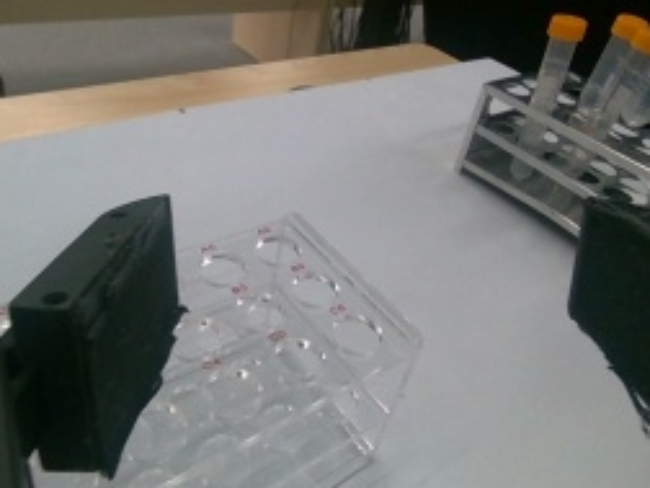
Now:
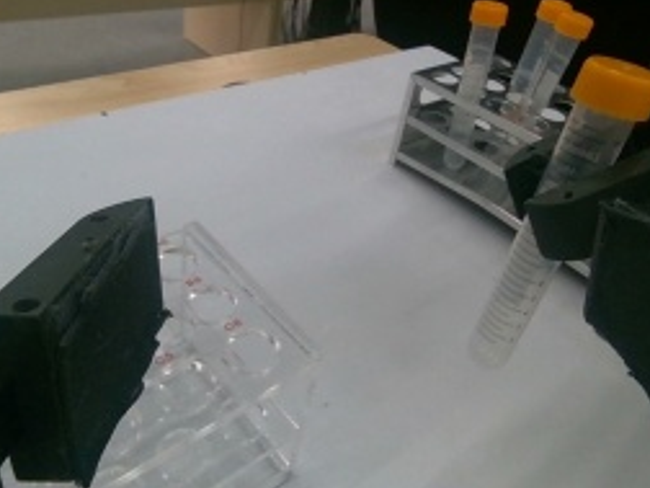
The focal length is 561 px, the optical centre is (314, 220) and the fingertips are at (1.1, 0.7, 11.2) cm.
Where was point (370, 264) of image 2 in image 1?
[440, 266]
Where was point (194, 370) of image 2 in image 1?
[302, 349]
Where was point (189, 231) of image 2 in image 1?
[289, 221]
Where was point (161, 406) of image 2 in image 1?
[255, 386]
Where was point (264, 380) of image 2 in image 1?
[367, 363]
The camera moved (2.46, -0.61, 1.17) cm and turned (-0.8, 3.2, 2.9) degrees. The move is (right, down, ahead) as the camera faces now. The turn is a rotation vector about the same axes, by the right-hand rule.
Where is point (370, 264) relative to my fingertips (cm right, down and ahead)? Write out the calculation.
In image 1: (440, 266)
Lens distortion: small
Without the rotation = (440, 266) rotated by (0.8, -3.2, -2.9) degrees = (409, 252)
Parallax in x = 409 − 370 = 39 px
Pixels from centre = 409 − 314 = 95 px
Depth = (focal length × move right − pixels from centre × move ahead) ÷ parallax = (561 × 2.46 − 95 × 1.17) ÷ 39 = (1380.06 − 111.15) ÷ 39 = 1268.91 ÷ 39 = 32.5 cm
Right of the camera = (x − centre x) × depth ÷ focal length = (370 − 314) × 32.5 ÷ 561 = 3.2 cm
Down from the camera = (y − centre y) × depth ÷ focal length = (264 − 220) × 32.5 ÷ 561 = 2.5 cm
From the fingertips = (right, down, depth) − fingertips = (3.2, 2.5, 32.5) − (1.1, 0.7, 11.2) = (2.1, 1.8, 21.3) cm
Would closing now pinch that exact spot? no
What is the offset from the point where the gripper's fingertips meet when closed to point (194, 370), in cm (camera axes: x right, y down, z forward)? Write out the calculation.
In image 1: (302, 349)
Lens distortion: small
Without the rotation = (302, 349) rotated by (0.8, -3.2, -2.9) degrees = (277, 342)
Parallax in x = 277 − 194 = 83 px
Pixels from centre = 277 − 314 = -37 px
Depth = (focal length × move right − pixels from centre × move ahead) ÷ parallax = (561 × 2.46 − (-37) × 1.17) ÷ 83 = (1380.06 − (-43.29)) ÷ 83 = 1423.35 ÷ 83 = 17.1 cm
Right of the camera = (x − centre x) × depth ÷ focal length = (194 − 314) × 17.1 ÷ 561 = -3.7 cm
Down from the camera = (y − centre y) × depth ÷ focal length = (370 − 220) × 17.1 ÷ 561 = 4.6 cm
From the fingertips = (right, down, depth) − fingertips = (-3.7, 4.6, 17.1) − (1.1, 0.7, 11.2) = (-4.8, 3.9, 5.9) cm
Would closing now pinch that exact spot? no
